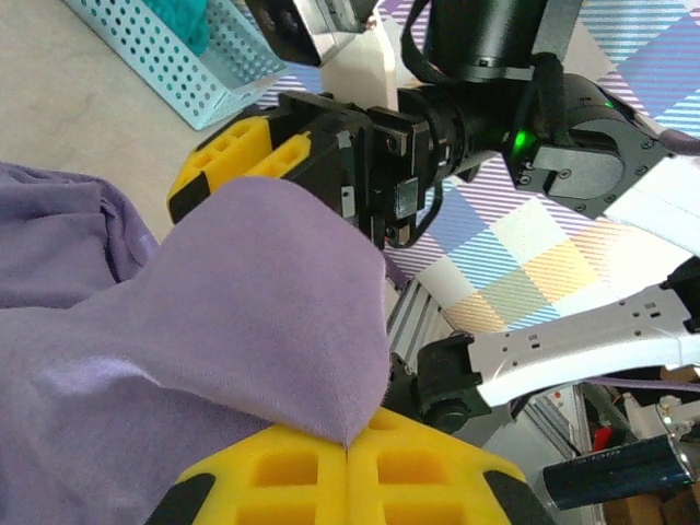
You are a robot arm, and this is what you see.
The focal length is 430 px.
The z-distance from the camera to the basket at (x=164, y=66) is 20.9 inches.
The vector from the basket at (x=164, y=66) to point (x=341, y=435) has a length of 22.8 inches.
Point (x=146, y=106) is more remote from the camera than point (x=454, y=48) by 12.6 inches.
As far as I can tell, point (x=194, y=173) is 7.5 inches from the camera.
Given the purple cloth at (x=220, y=328) and point (x=341, y=435), the farther one from the lens is the purple cloth at (x=220, y=328).
Between point (x=78, y=269) and point (x=447, y=15), the one that comes first in depth is point (x=447, y=15).
The camera is separated from point (x=195, y=364) by 3.6 inches.
